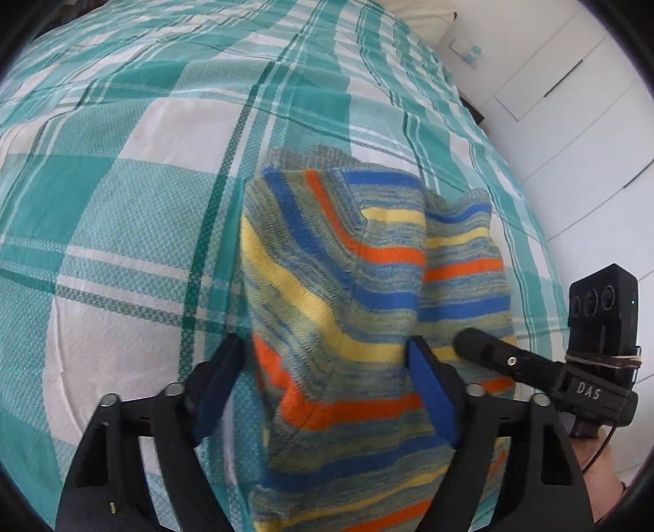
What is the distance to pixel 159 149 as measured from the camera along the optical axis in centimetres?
12.2

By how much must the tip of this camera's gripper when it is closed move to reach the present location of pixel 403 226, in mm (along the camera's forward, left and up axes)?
(8, -46, 60)

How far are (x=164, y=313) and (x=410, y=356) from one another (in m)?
0.112

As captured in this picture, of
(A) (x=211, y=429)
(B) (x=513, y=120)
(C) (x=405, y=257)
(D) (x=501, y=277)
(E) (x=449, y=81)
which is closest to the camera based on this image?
(A) (x=211, y=429)

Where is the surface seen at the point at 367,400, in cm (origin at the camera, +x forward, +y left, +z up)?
(9.6, -1.9, -5.5)

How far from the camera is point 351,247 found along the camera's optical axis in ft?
0.424

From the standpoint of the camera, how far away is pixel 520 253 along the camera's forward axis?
0.281 meters

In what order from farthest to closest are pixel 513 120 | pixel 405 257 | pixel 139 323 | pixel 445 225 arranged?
1. pixel 513 120
2. pixel 445 225
3. pixel 405 257
4. pixel 139 323

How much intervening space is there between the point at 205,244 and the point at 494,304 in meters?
0.181

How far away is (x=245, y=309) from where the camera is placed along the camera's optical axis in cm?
11.4

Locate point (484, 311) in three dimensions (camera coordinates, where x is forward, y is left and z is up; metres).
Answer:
(0.141, -0.106, -0.027)

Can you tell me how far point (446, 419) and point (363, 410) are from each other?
40mm

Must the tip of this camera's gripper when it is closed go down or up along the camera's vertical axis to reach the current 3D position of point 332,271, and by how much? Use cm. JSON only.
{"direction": "up", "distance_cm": 3.5}

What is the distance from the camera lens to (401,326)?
0.114 meters

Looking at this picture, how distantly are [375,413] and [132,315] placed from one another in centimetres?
11.5

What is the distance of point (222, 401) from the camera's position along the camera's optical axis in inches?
2.97

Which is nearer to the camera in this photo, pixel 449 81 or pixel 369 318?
pixel 369 318

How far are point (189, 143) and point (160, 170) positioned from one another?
0.096ft

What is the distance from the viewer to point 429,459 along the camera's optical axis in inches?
4.23

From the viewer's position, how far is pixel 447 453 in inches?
4.43

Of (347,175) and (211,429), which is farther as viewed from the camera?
(347,175)

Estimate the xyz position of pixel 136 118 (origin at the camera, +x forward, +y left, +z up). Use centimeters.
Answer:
(11.8, 13.5, 11.0)

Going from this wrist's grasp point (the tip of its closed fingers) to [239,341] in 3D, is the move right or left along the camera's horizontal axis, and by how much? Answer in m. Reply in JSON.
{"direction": "left", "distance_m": 0.035}

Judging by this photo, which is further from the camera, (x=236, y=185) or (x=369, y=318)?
(x=236, y=185)

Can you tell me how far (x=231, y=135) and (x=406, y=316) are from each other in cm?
16.0

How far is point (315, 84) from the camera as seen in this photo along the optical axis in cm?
21.2

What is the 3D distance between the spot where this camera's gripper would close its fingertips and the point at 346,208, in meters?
0.072
